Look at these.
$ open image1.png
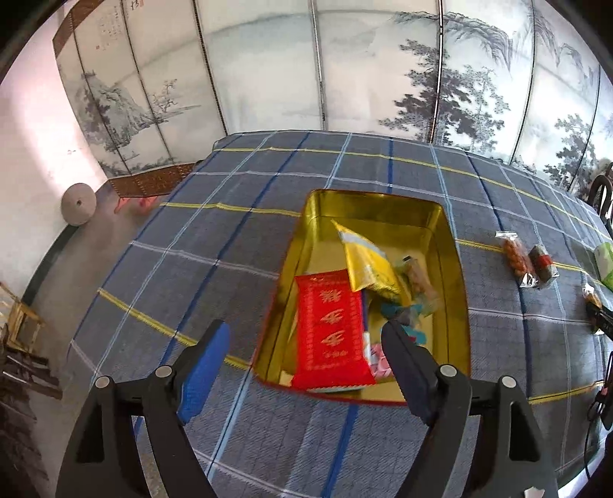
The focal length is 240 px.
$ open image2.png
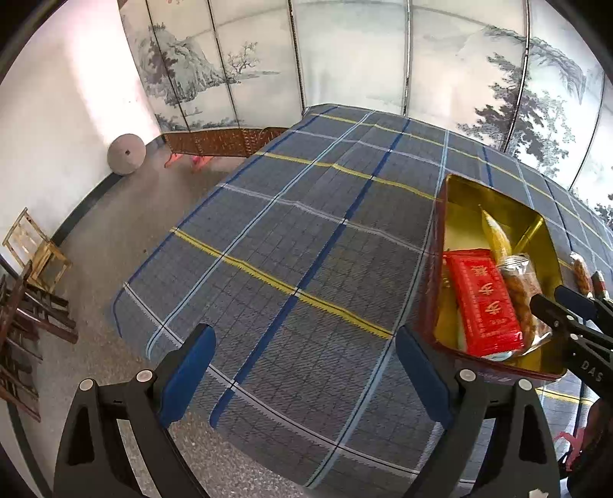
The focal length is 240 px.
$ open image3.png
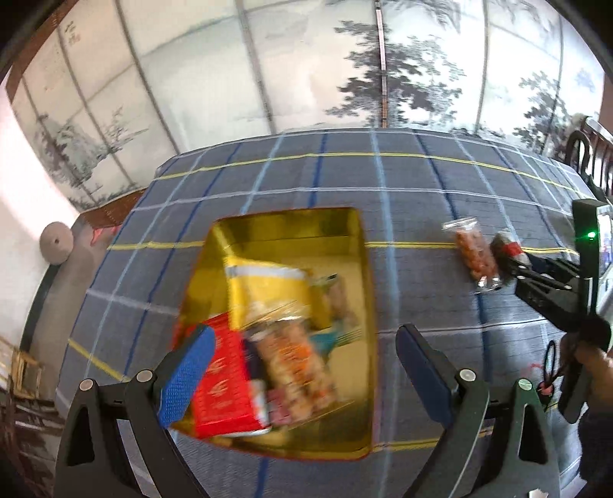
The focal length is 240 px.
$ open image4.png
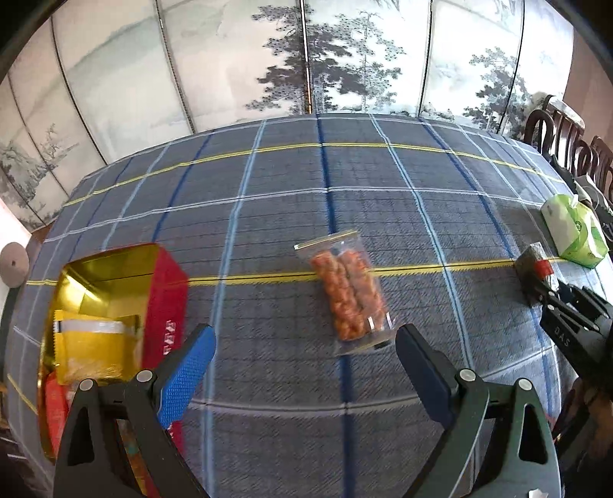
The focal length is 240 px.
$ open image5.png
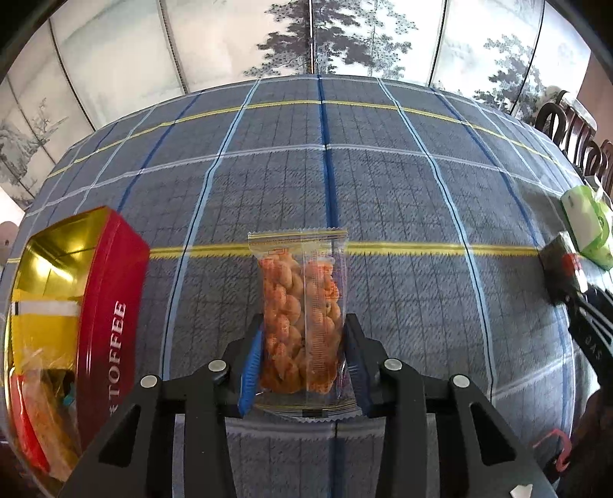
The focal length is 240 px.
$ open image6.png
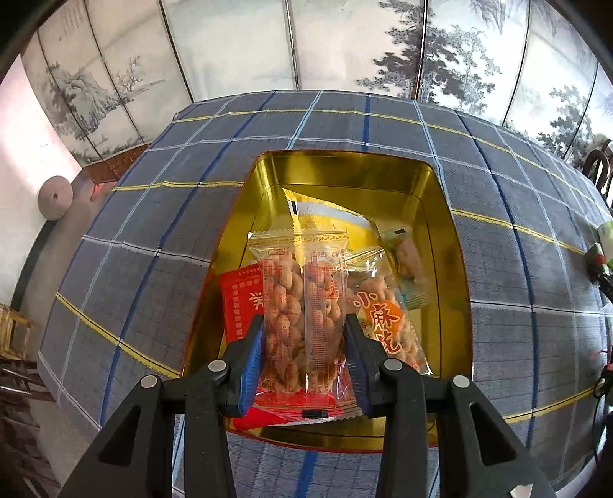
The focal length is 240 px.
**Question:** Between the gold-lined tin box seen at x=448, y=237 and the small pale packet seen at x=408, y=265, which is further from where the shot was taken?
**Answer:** small pale packet

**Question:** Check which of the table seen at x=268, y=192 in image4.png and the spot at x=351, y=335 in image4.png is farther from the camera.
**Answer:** table seen at x=268, y=192 in image4.png

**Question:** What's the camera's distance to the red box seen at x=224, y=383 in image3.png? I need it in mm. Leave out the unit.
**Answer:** 157

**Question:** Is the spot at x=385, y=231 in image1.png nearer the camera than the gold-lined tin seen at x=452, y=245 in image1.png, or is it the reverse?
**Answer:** gold-lined tin seen at x=452, y=245 in image1.png

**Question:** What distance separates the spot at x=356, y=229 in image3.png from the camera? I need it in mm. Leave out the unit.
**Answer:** 260

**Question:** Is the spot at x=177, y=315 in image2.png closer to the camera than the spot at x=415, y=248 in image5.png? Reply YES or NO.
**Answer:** NO.

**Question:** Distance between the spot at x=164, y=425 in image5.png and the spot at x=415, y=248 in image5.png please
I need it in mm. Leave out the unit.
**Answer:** 166

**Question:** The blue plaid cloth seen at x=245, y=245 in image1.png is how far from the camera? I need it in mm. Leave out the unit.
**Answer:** 314

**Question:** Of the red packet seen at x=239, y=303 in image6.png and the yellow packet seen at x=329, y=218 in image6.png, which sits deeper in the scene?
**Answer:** yellow packet

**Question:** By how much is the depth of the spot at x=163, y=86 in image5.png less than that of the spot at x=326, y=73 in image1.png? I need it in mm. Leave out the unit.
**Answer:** 153

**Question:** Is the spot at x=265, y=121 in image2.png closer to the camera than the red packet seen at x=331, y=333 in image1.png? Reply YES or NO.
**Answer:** NO.

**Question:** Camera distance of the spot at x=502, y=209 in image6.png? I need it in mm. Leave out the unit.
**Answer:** 224

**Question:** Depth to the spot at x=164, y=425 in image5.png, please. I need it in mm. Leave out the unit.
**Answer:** 50

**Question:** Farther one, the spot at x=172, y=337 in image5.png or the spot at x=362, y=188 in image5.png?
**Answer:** spot at x=362, y=188 in image5.png

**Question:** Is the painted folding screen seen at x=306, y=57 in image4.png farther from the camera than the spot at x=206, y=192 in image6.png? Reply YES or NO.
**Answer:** YES.

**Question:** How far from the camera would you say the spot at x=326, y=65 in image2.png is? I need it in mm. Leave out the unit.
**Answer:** 793

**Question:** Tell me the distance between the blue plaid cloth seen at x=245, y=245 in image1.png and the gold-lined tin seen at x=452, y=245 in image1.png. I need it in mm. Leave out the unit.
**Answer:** 260

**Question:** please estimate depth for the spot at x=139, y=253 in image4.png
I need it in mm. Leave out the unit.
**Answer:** 177

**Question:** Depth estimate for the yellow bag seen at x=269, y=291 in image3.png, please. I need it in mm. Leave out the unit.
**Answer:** 208

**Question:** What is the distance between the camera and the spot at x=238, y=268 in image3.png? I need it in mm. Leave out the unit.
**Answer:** 215

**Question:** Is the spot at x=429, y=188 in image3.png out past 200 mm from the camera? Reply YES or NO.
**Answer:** YES.

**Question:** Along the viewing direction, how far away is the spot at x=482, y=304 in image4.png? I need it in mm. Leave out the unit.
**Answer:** 170

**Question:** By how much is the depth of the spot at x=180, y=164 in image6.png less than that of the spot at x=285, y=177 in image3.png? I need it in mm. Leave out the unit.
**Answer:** 71

